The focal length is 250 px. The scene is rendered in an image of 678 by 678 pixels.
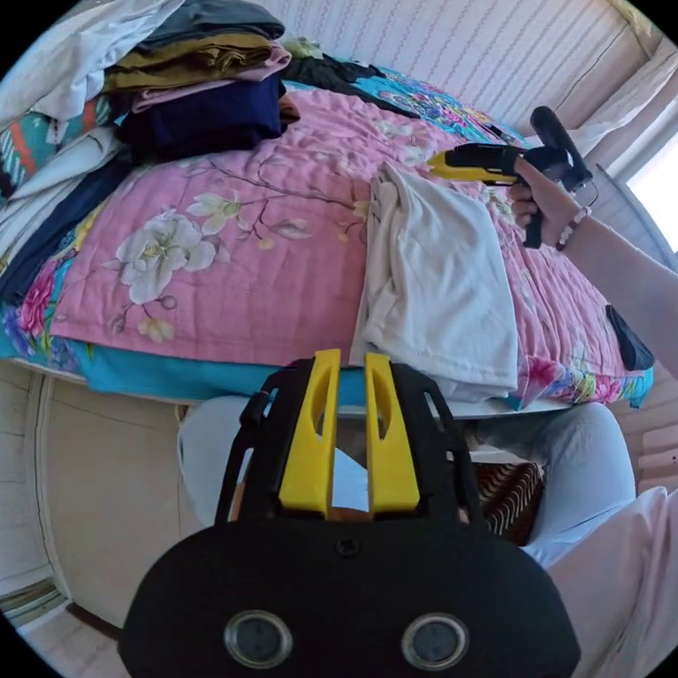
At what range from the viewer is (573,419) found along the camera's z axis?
1.365 feet

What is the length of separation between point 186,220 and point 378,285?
0.936 ft

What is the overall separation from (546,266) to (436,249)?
0.410 m

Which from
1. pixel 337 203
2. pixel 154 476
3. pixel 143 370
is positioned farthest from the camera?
pixel 154 476

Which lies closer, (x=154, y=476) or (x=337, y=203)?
(x=337, y=203)

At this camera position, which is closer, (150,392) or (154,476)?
(150,392)

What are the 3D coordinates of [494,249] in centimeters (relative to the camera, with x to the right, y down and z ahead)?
(30.3, -18.0, 41.0)

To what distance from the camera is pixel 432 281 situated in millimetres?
350

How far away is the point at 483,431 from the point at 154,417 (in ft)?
4.228

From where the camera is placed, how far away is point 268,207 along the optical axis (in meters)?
0.337

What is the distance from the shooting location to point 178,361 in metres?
0.271

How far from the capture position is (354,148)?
18.25 inches

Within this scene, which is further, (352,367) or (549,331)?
(549,331)

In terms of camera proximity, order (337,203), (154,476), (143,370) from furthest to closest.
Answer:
(154,476) > (337,203) > (143,370)

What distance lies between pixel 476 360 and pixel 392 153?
1.729 feet

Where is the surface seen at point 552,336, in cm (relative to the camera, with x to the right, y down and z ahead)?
(45.1, -1.1, 40.2)

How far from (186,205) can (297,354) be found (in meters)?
0.280

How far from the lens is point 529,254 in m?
0.492

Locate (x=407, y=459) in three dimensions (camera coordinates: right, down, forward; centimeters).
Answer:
(2.1, 3.6, 6.8)

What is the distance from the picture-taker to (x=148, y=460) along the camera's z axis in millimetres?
695

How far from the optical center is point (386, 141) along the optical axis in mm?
524

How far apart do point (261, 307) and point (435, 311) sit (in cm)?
23.3

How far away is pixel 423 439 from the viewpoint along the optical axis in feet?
0.240
